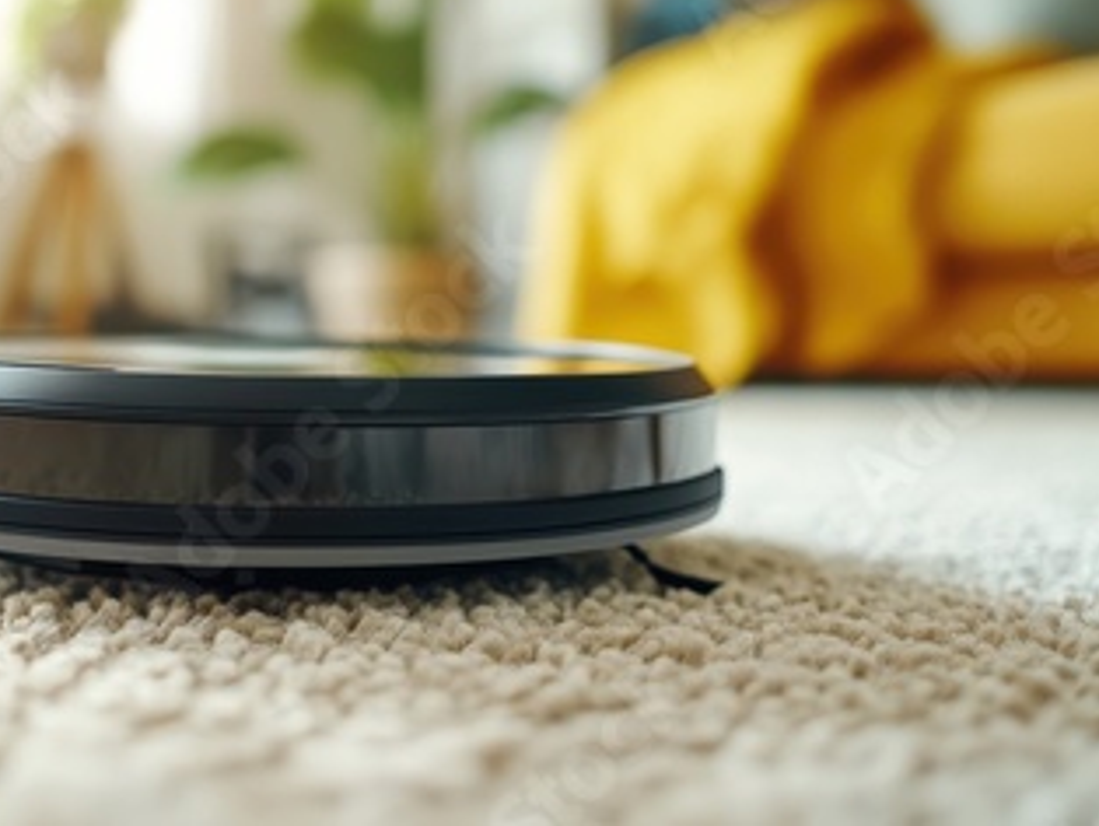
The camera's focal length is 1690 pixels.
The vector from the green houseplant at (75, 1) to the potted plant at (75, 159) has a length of 0.28m.
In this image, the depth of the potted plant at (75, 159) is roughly 3.08m.
